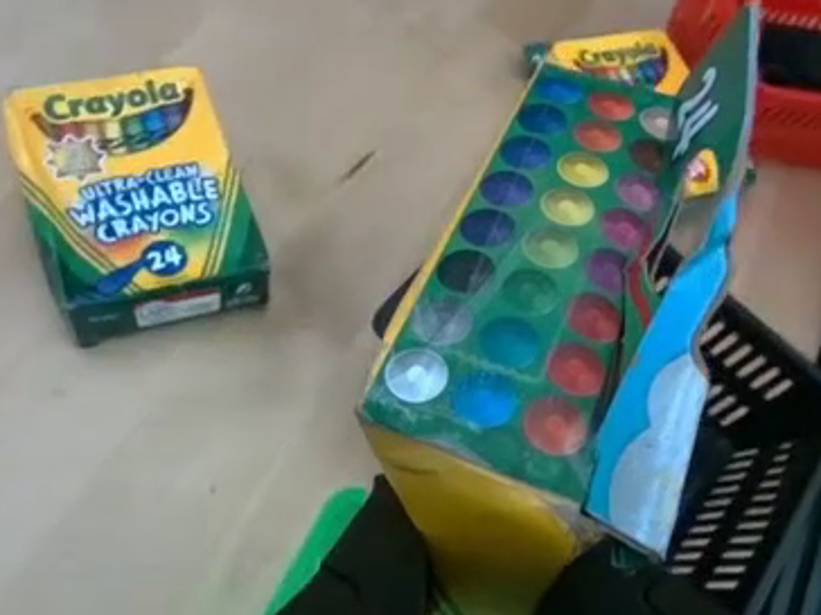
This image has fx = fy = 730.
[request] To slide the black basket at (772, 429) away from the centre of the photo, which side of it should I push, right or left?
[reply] Left
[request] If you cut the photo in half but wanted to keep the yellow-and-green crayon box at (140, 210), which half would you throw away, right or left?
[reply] Right
